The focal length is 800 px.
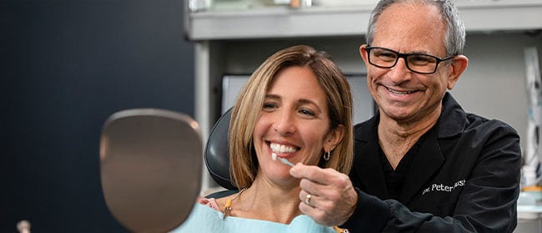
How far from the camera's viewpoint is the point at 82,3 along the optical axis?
13.4 feet

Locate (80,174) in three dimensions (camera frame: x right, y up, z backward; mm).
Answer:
(-973, -298, -4094)

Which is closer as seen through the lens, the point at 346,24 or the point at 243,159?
the point at 243,159

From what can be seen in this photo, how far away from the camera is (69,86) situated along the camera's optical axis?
408 centimetres

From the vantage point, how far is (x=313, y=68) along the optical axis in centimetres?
158

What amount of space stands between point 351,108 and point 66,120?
2743mm

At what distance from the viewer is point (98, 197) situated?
13.4ft

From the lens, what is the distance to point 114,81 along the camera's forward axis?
4.03 meters

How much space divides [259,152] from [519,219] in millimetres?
1300

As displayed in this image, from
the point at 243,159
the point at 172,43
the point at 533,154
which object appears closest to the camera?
the point at 243,159

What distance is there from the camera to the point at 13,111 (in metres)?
4.16

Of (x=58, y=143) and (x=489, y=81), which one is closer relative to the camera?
(x=489, y=81)

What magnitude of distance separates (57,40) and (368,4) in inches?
73.2

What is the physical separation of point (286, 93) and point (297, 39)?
1764 mm

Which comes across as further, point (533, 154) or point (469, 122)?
point (533, 154)

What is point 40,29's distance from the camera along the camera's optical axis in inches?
163

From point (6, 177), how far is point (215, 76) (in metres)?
1.55

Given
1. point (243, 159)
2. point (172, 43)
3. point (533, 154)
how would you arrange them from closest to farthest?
1. point (243, 159)
2. point (533, 154)
3. point (172, 43)

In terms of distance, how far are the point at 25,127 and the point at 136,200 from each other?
3692 millimetres

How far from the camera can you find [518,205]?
2.69 metres

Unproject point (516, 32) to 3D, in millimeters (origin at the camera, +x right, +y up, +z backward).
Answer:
(938, 319, -3064)

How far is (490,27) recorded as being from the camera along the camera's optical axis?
112 inches

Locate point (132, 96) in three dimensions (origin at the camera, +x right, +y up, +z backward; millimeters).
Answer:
(-696, 100, -4020)
